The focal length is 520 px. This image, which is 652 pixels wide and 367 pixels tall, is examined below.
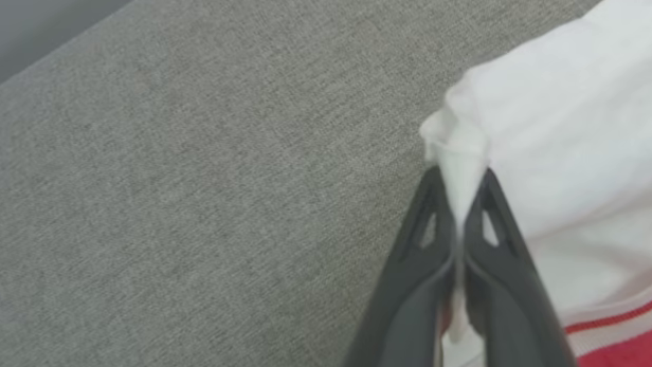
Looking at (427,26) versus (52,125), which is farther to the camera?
(52,125)

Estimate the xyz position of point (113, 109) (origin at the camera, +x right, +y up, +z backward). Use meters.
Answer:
(-0.078, 0.029, -0.211)

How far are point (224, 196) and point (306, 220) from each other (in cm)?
3.0

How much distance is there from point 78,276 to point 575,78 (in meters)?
0.18

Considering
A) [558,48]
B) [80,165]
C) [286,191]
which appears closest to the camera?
[558,48]

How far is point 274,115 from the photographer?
190 millimetres

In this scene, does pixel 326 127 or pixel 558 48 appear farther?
pixel 326 127

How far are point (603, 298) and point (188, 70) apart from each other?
0.17 m

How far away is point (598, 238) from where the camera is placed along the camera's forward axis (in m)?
0.15

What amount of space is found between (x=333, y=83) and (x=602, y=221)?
10.4 cm

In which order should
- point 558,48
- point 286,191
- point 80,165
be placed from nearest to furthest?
1. point 558,48
2. point 286,191
3. point 80,165

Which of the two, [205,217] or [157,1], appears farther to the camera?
[157,1]

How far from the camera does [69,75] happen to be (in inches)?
8.75

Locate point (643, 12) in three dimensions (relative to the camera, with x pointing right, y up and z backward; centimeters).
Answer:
(10.9, 6.0, -15.8)

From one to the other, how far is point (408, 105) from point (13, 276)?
0.15 m

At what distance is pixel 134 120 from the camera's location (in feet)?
0.68

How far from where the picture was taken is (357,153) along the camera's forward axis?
17.8cm

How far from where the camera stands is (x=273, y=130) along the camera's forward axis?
189 millimetres

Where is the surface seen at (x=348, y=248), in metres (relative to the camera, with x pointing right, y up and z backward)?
(0.008, -0.021, -0.172)

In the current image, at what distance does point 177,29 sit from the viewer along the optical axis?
0.702ft

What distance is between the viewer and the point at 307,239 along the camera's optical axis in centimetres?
17.6

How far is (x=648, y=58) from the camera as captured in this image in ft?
0.51

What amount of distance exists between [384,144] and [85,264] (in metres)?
0.11
